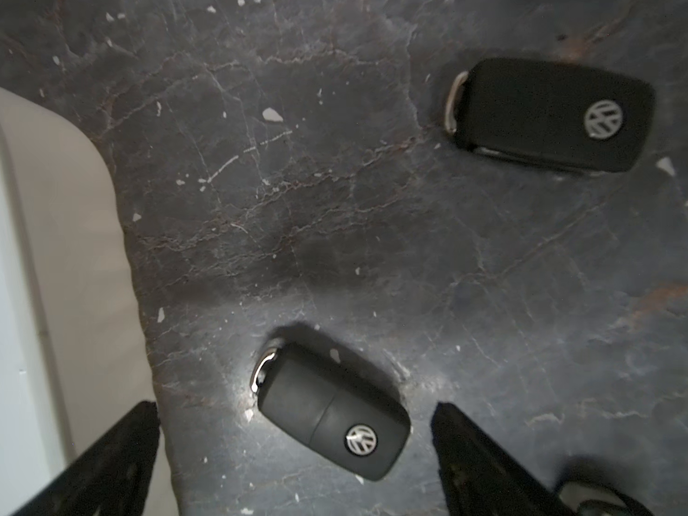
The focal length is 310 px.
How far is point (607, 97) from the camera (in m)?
0.111
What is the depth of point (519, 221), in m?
0.132
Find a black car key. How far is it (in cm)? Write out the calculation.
Position in the image: (336, 414)
Endpoints: (257, 365), (400, 451)
Size in pixels = sqrt((400 - 257)**2 + (451 - 365)**2) = 167 px
Real size ~ 7.0 cm
Depth = focal length * real size / size in pixels = 310 * 7.0 / 167 = 13.0 cm
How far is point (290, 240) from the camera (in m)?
0.142
